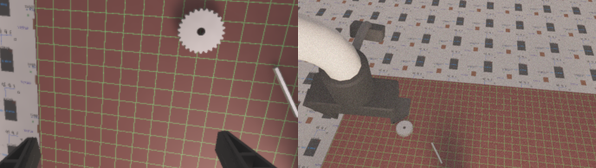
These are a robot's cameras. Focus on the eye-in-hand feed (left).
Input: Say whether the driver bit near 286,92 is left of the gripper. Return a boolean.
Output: False
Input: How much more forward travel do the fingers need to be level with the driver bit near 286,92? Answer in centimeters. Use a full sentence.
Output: In the gripper's forward direction, the gap from the tips to the driver bit near 286,92 measures 10.1 cm.
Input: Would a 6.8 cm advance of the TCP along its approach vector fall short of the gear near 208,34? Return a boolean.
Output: True
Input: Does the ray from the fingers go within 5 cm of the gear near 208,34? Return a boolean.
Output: False
